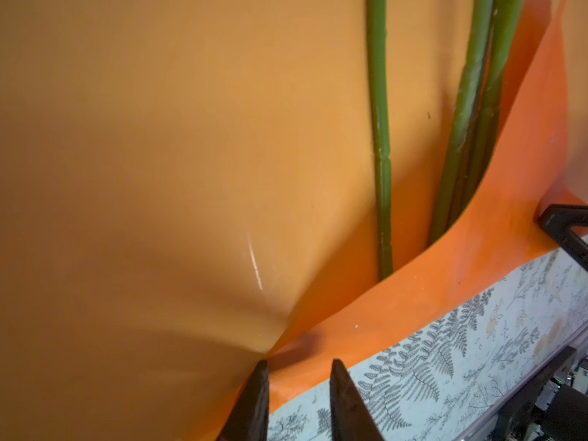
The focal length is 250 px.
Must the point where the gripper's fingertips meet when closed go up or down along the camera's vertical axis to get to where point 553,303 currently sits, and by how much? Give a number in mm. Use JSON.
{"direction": "down", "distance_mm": 31}

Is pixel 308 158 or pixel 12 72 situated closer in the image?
pixel 12 72

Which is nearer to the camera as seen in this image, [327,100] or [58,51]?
[58,51]

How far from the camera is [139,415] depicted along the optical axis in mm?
76

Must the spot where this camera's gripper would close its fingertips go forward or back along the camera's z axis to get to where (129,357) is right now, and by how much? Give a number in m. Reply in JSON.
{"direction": "back", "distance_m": 0.021}

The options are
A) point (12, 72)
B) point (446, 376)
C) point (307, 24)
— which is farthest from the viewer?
point (446, 376)

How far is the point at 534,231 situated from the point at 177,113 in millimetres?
246

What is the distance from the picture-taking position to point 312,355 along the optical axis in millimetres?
104

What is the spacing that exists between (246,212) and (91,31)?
49mm

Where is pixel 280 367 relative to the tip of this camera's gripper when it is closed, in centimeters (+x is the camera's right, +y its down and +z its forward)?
(-0.7, 0.1, 0.6)

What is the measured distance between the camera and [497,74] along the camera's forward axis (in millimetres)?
102

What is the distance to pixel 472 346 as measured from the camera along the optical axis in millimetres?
187

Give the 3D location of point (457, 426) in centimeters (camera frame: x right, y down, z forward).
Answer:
(14.9, 17.4, 21.2)

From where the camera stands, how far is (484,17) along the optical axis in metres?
0.093

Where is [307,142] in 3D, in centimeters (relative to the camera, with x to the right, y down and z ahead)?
(0.4, -2.3, 7.9)

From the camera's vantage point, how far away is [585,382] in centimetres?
36.7

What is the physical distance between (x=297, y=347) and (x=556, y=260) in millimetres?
289

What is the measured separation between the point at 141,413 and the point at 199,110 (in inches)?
3.40

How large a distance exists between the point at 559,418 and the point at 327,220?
0.401m

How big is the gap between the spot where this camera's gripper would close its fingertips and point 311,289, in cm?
3.0

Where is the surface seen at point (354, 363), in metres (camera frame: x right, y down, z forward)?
(0.030, 0.067, 0.120)

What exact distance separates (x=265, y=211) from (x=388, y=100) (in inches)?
2.29

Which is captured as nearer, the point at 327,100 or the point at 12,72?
the point at 12,72

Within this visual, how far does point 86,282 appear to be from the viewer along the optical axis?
62 mm

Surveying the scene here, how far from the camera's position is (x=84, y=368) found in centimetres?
6.6

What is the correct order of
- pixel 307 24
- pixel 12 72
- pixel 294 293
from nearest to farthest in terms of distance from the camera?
pixel 12 72
pixel 307 24
pixel 294 293

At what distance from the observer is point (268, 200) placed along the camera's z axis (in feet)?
0.256
